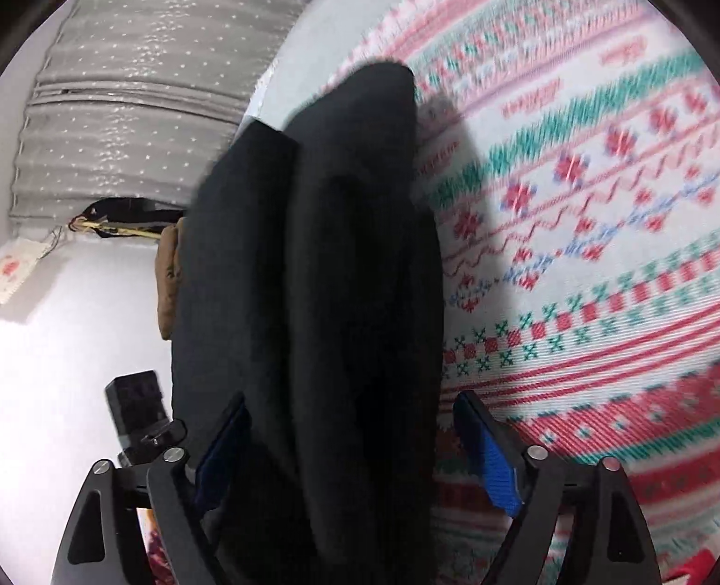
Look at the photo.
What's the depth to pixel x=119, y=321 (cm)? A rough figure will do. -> Close to 162 centimetres.
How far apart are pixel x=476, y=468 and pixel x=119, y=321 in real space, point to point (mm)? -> 2398 millimetres
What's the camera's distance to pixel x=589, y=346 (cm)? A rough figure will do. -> The depth is 7 centimetres.
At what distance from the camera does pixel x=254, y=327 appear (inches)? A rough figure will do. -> 4 inches from the camera.
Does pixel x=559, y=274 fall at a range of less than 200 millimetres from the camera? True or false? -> true
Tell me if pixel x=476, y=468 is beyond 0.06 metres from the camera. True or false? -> true
